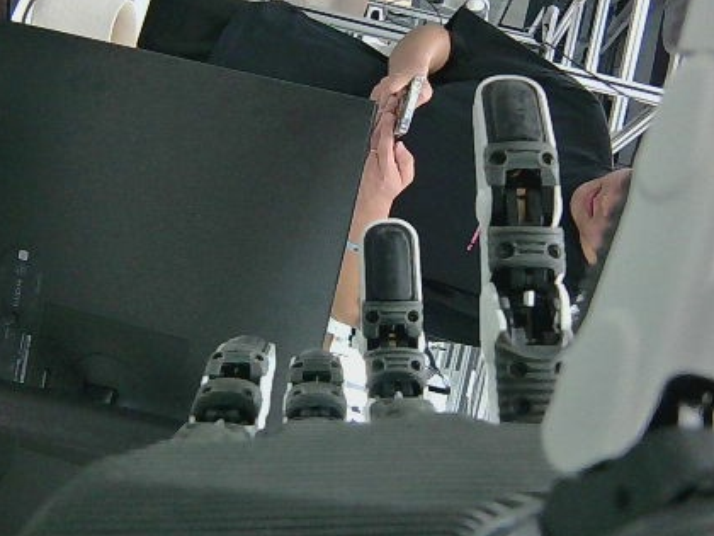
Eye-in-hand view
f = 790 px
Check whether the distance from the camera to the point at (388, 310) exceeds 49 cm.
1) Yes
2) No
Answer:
2) No
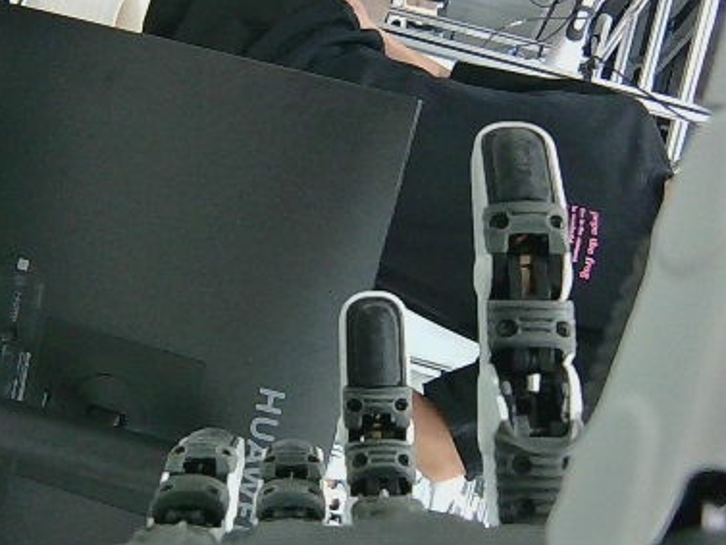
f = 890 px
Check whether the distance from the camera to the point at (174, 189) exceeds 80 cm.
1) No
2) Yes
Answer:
1) No
